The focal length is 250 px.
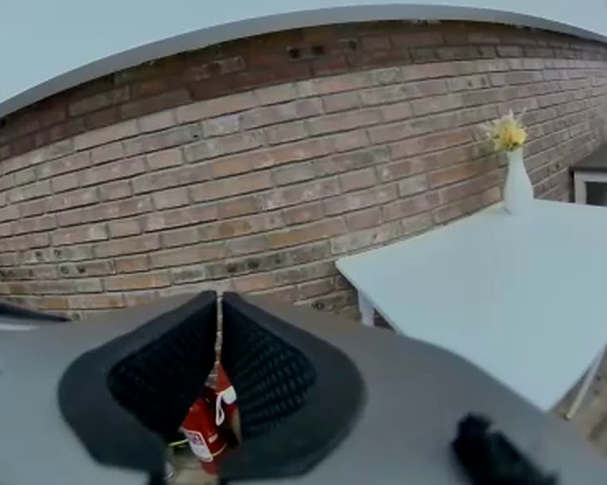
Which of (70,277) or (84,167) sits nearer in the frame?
(84,167)

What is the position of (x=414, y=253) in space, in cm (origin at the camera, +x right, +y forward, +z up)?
(31.9, 75.6, -3.9)

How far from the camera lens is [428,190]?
0.840 metres

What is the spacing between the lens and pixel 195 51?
0.539m

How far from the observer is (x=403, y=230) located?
0.849 m

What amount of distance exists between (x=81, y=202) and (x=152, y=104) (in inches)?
15.58

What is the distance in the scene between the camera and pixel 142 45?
386 millimetres

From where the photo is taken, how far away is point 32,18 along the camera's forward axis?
230 mm

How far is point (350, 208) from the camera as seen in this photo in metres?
0.782

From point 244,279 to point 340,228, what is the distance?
1.063 ft

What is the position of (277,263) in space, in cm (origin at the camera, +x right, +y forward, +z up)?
(-7.4, 77.0, -6.2)

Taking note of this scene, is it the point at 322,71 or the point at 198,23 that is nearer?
the point at 198,23

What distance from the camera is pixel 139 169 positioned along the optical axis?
59.5 centimetres

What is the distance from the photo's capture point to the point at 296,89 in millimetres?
648

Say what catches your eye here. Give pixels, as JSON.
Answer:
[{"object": "table", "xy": [528, 279]}]

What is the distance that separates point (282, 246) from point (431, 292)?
400mm

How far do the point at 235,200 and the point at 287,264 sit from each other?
0.820 feet

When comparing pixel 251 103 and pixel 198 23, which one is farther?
pixel 251 103
